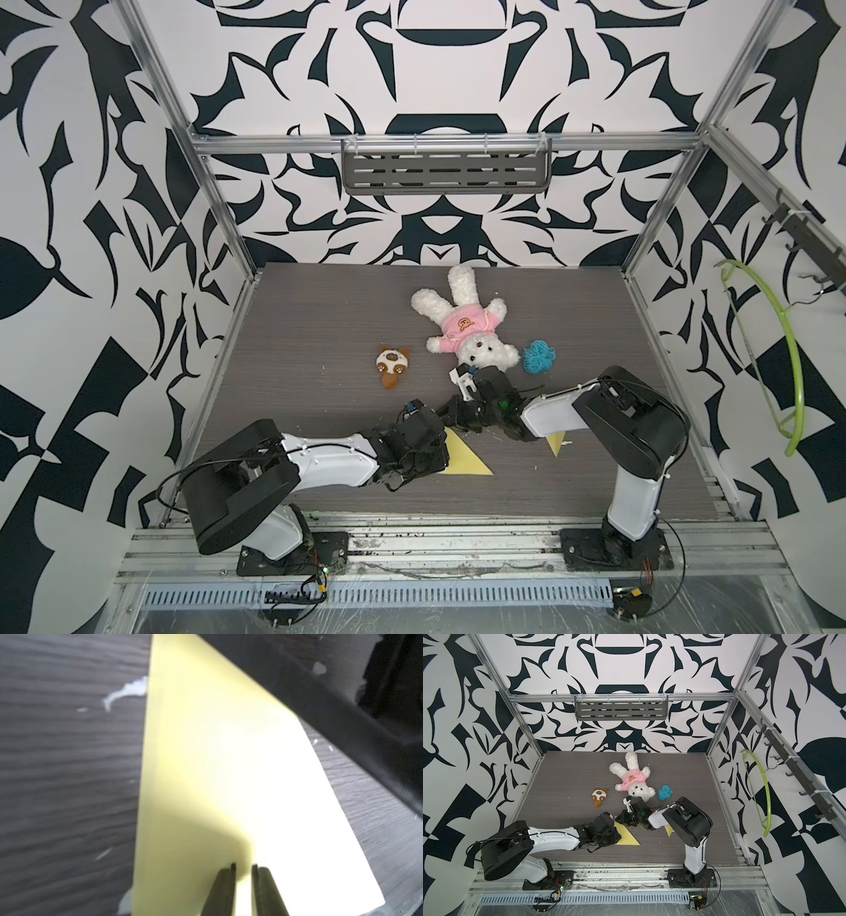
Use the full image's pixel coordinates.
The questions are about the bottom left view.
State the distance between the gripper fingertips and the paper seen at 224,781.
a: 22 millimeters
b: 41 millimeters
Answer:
b: 41 millimeters
